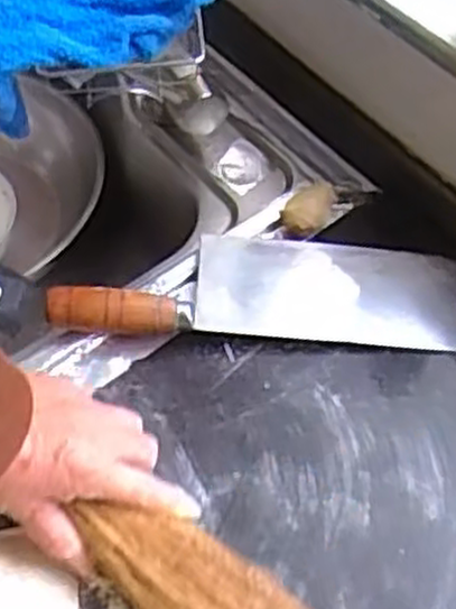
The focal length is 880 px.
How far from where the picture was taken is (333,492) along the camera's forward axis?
580 mm

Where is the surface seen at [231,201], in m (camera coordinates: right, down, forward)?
(0.003, -0.086, 0.725)

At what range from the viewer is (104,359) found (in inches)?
25.06

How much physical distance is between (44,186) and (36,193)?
1.5 cm

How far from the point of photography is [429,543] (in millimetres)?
567

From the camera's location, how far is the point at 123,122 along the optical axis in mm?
797

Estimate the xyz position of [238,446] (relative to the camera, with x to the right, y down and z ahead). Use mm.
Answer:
(7, 96, 604)

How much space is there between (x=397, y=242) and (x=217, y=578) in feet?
1.034

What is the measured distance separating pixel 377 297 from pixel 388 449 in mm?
120

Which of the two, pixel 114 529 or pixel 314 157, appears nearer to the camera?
pixel 114 529

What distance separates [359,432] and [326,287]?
4.51 inches

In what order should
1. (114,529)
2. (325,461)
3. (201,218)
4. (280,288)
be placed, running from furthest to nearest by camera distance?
(201,218) → (280,288) → (325,461) → (114,529)

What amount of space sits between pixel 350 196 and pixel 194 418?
234 millimetres

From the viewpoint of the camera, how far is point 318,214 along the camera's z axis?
2.216 ft

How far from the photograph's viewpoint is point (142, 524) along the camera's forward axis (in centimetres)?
51.6

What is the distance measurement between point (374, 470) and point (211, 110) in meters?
0.316

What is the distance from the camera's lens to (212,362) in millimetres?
634

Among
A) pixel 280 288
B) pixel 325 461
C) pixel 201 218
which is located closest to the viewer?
pixel 325 461

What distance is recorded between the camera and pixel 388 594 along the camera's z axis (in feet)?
1.800

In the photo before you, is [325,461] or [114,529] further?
[325,461]

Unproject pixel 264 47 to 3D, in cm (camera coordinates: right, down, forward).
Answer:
(3.2, -22.2, 74.3)

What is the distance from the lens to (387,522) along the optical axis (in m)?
0.575

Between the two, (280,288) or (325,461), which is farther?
(280,288)
